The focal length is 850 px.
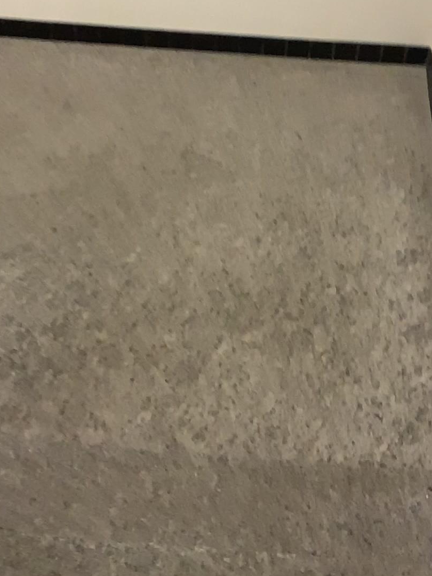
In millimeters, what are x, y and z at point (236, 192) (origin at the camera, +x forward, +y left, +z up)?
(2997, -73, 341)

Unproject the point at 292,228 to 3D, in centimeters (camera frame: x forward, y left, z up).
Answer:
(288, -26, 20)

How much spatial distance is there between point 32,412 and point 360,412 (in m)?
0.91

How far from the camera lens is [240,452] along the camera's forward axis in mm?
2252

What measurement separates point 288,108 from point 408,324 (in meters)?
1.10

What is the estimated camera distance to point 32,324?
103 inches

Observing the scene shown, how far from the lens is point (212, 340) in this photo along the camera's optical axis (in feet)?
8.47

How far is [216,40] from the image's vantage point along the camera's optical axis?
3.47 metres

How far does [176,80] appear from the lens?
3387 millimetres

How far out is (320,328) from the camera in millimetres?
2616

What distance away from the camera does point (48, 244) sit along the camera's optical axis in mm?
2829

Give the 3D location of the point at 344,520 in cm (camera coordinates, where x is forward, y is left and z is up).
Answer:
(204, -30, -54)

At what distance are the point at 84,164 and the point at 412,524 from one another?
1.74 metres

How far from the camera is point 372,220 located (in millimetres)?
2909

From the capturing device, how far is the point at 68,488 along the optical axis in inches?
82.3
